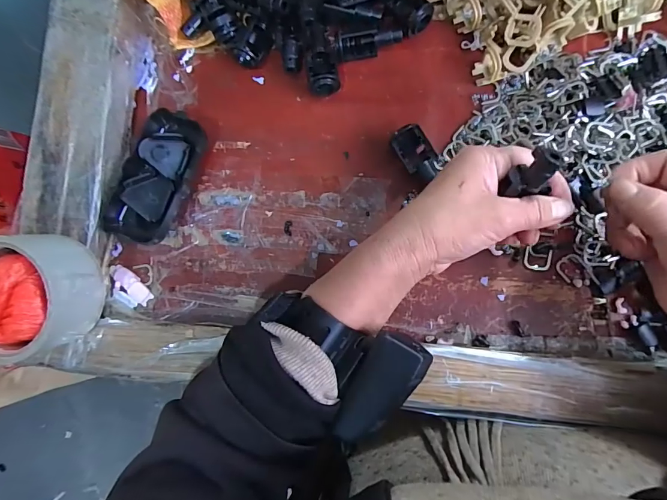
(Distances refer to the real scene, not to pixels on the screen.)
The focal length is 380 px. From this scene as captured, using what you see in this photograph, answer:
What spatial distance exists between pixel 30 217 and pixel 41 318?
0.103 m

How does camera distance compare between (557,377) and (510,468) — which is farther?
(557,377)

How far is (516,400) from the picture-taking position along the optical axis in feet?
0.880

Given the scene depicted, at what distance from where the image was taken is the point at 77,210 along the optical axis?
0.303 m

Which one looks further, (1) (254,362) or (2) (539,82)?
(2) (539,82)

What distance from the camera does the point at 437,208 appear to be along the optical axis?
0.712 feet

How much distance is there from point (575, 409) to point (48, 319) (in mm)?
361

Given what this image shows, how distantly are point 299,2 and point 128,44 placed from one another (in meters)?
0.155

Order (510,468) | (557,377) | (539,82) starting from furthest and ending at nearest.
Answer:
(539,82)
(557,377)
(510,468)

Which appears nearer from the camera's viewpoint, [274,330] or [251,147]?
[274,330]

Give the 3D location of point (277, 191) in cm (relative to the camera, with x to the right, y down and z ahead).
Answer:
(-4.7, -4.9, 31.9)

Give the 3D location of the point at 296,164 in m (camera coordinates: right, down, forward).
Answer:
(-0.031, -0.072, 0.319)

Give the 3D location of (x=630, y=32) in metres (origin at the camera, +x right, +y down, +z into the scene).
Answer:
(0.231, -0.170, 0.297)

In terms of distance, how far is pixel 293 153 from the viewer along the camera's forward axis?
32.1cm

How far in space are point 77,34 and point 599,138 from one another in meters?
0.426

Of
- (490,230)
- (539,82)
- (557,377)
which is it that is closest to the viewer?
(490,230)

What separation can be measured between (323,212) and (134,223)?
0.518 feet

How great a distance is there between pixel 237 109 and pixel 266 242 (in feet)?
0.406

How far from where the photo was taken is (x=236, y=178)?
1.067 feet

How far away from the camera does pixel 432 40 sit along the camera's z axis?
0.314 m

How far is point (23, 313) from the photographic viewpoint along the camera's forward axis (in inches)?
10.22

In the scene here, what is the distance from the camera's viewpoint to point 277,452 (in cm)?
21.9

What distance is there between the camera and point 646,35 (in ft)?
0.964
